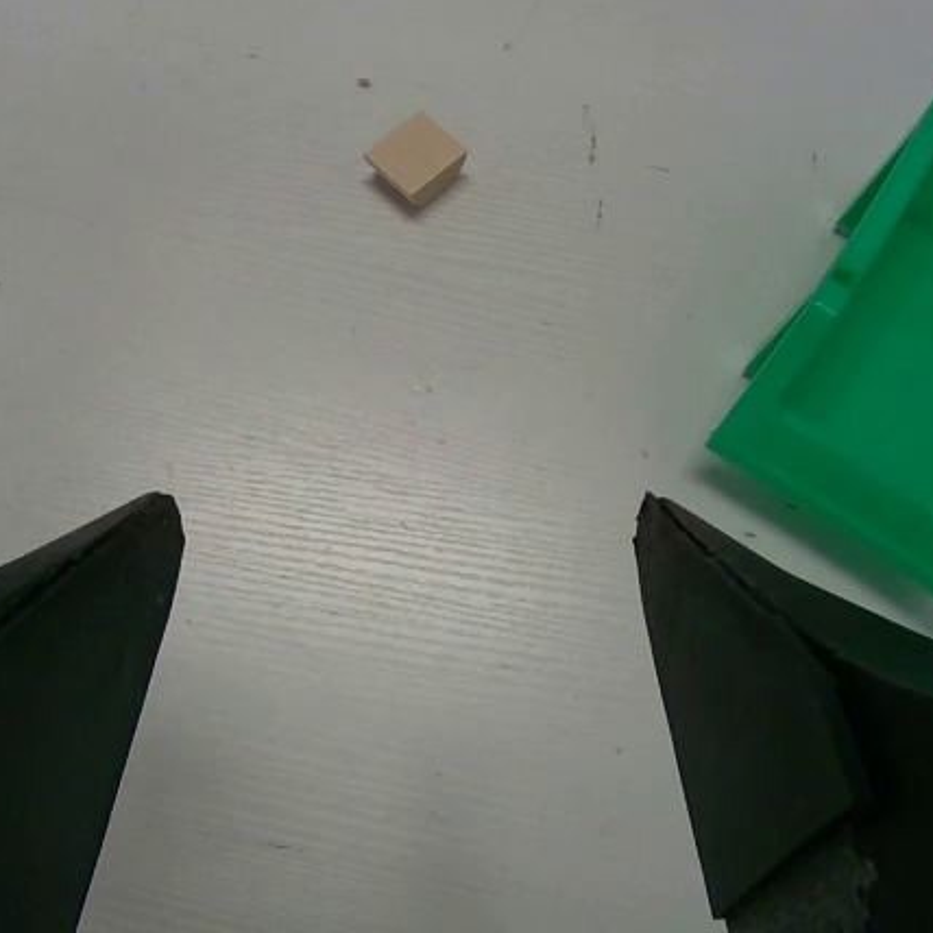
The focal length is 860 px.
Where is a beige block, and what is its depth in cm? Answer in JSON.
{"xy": [421, 158], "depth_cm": 37.0}
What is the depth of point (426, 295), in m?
0.367
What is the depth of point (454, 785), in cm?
30.1
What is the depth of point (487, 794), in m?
0.301
